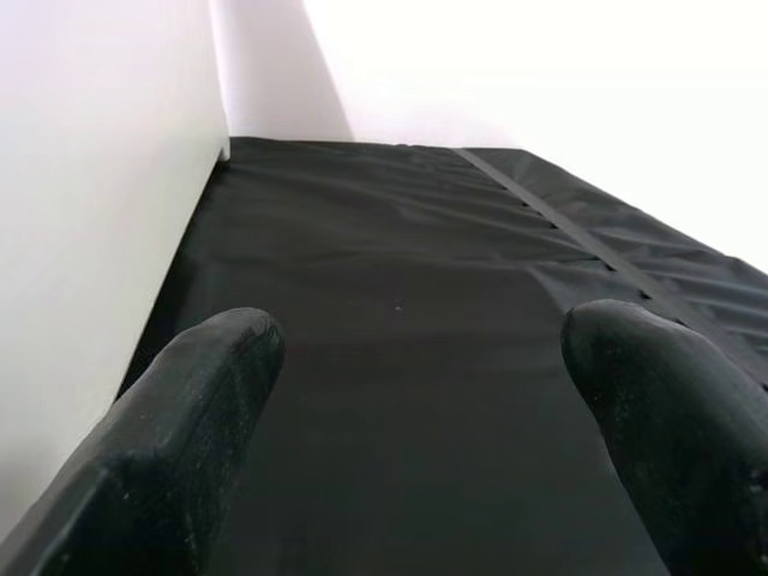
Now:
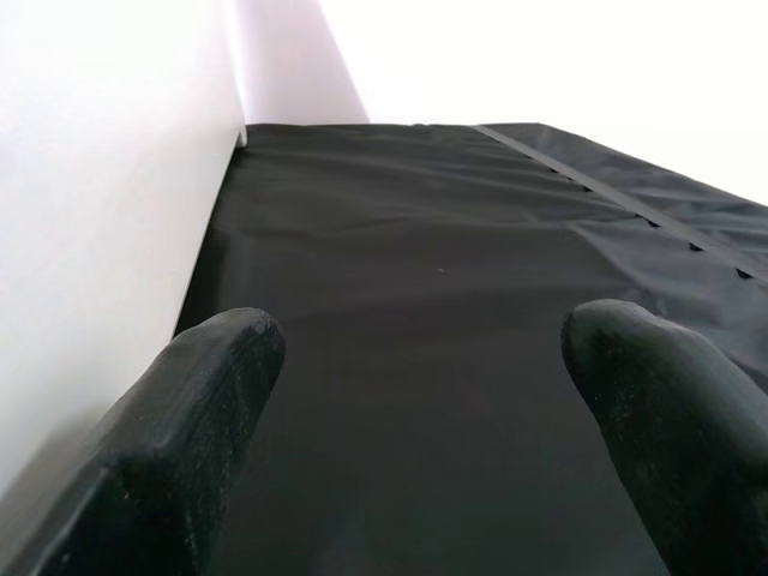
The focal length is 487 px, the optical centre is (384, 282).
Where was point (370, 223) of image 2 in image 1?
[338, 255]
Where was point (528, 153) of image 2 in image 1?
[504, 182]
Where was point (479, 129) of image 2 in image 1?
[461, 152]
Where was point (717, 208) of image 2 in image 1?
[672, 253]
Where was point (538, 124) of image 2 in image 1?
[520, 150]
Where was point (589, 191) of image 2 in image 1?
[555, 228]
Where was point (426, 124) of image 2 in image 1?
[410, 144]
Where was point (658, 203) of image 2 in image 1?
[618, 245]
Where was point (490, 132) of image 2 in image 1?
[470, 157]
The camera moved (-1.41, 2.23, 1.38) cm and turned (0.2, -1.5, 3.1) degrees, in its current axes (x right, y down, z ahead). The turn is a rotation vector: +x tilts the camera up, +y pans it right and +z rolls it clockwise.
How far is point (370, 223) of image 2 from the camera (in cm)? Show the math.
Match in image 1: (338, 255)
Lens distortion: small
Corrected for the turn = (338, 255) rotated by (-0.2, 1.5, -3.1) degrees = (349, 259)
Shift in y = 259 - 223 = 36 px
Pixels from centre = 259 - 282 = -23 px
Depth = (focal length * move down - pixels from centre * move ahead) / shift = (487 * 2.23 - (-23) * 1.38) / 36 = (1086.01 - (-31.74)) / 36 = 1117.75 / 36 = 31.0 cm
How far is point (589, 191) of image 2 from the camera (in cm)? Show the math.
Match in image 1: (555, 228)
Lens distortion: small
Corrected for the turn = (555, 228) rotated by (-0.2, 1.5, -3.1) degrees = (566, 220)
Shift in y = 220 - 191 = 29 px
Pixels from centre = 220 - 282 = -62 px
Depth = (focal length * move down - pixels from centre * move ahead) / shift = (487 * 2.23 - (-62) * 1.38) / 29 = (1086.01 - (-85.56)) / 29 = 1171.57 / 29 = 40.4 cm
